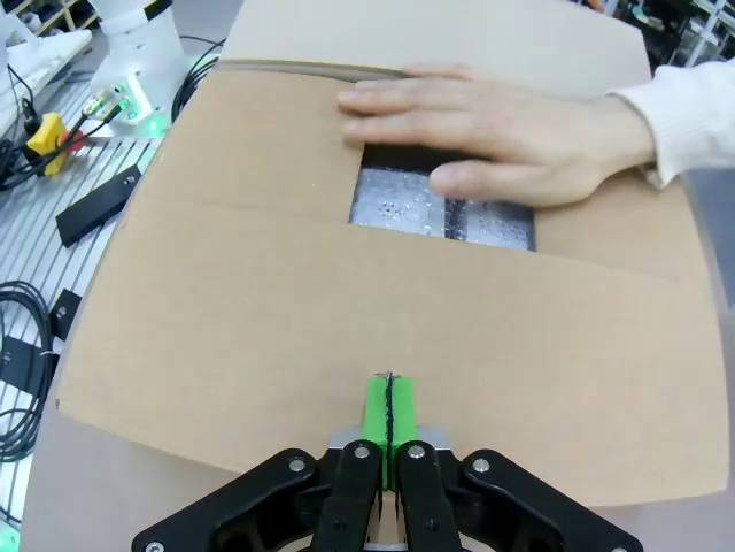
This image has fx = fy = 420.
Question: Work out how far the surface at (484, 235) is from the camera's viewpoint. [cm]
Answer: That's 23.5 cm.

Question: How much distance separates the camera from the surface at (371, 206)? [cm]
Answer: It's roughly 24.1 cm from the lens.

Question: The surface at (602, 489) or the surface at (674, 84): which one is farther away from the camera?
Answer: The surface at (674, 84), by depth.

Question: What's the camera depth reading for the surface at (532, 386)? [cm]
Answer: I'd estimate 15.4 cm.

Question: Distance, the surface at (602, 489) to the surface at (419, 337)? [cm]
Answer: That's roughly 10.1 cm.

